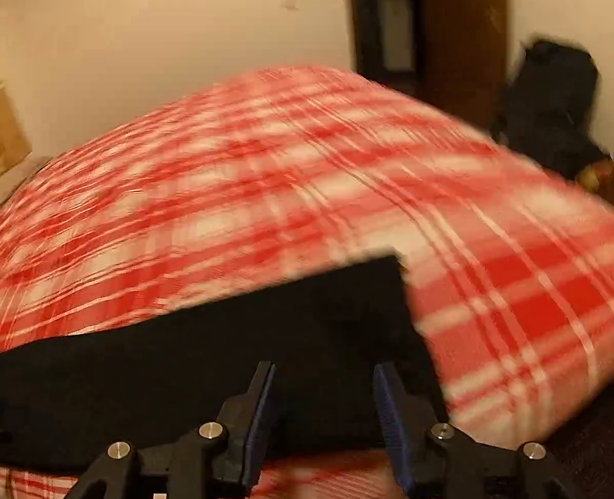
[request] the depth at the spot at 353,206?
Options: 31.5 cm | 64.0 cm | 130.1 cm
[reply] 31.5 cm
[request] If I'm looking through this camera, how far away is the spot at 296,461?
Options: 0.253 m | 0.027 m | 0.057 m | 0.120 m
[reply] 0.120 m
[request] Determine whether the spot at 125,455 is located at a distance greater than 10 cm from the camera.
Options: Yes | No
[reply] No
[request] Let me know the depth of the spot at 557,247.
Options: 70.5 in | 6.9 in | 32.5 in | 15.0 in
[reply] 6.9 in
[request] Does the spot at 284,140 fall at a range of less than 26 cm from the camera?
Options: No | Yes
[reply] No
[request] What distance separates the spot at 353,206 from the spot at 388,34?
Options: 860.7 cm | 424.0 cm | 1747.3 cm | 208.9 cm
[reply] 424.0 cm
